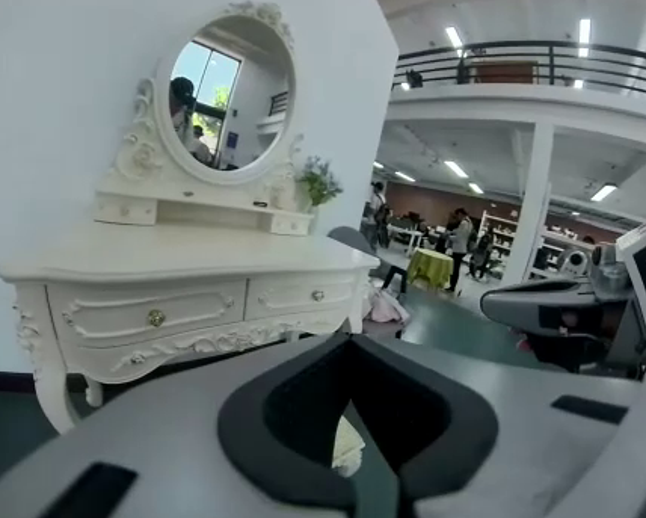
sensor-to-surface at x=246, y=91 distance (mm):
730
the table near x=169, y=305 observed depth (mm):
430
